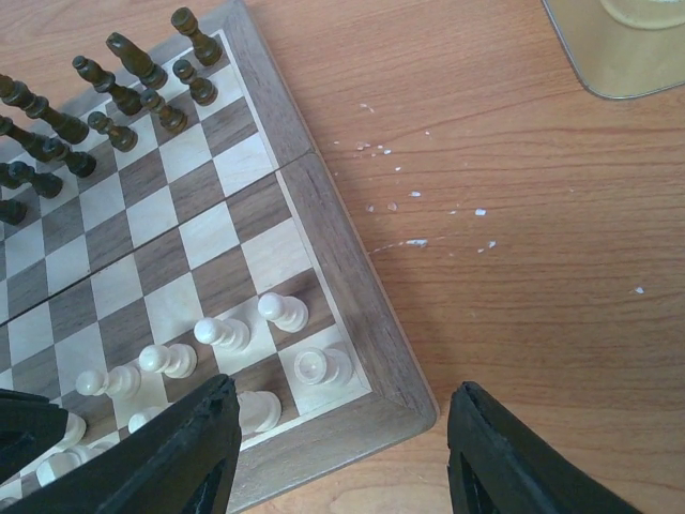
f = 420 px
For the spot at pixel 52,352 versus the spot at pixel 505,450, the deeper object is the spot at pixel 52,352.
By my estimate, the spot at pixel 161,319 is 21.5cm from the camera.
The camera depth at the spot at pixel 284,482 is 17.4cm.
The camera is separated from the spot at pixel 30,288 by 24.9cm.
The spot at pixel 496,39 is at a depth of 23.6cm.
distance from the spot at pixel 496,39 to the spot at pixel 284,482 is roughly 25.2cm
Measured from the camera, the spot at pixel 579,319 is 18.2cm away.
The distance from the spot at pixel 505,450 to the spot at pixel 30,288 is 28.2cm.
